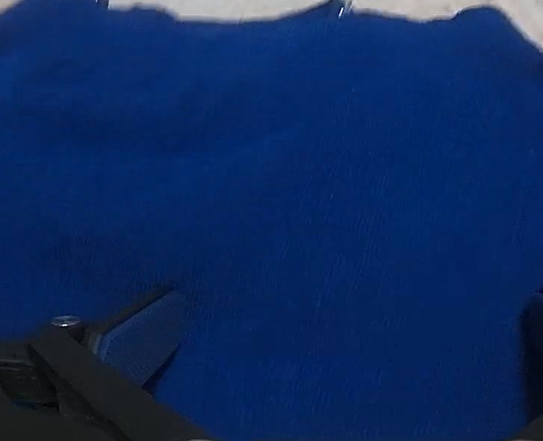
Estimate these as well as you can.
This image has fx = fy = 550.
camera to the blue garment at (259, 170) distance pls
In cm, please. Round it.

The camera is 17 cm from the blue garment at (259, 170).

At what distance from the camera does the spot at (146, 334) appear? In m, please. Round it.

Estimated at 0.11 m.

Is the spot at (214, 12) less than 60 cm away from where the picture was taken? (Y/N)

Y

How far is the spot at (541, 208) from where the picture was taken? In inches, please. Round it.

Around 6 in.

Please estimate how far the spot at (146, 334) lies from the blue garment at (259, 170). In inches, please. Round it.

Roughly 3 in.

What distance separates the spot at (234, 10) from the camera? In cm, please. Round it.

31 cm from the camera.

